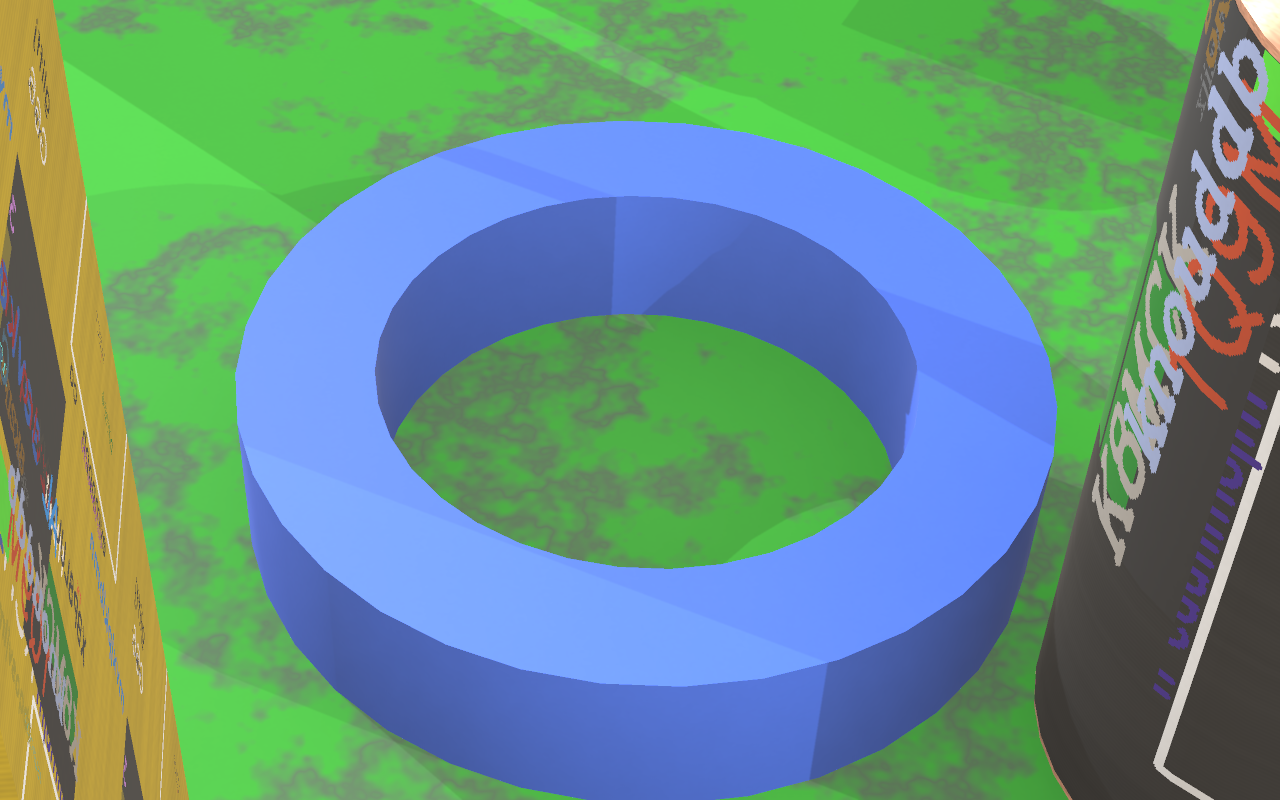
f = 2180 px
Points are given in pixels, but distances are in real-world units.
Going straight from the spot at <835, 588> to the spot at <1098, 36> covers 17.5 cm.
The front-to-back separation from the spot at <835, 588> back to the spot at <516, 243> is 5.5 cm.
Judging by eye, the spot at <1098, 36> is 41.2 cm from the camera.
From the lens, the spot at <908, 614> is about 27.4 cm away.
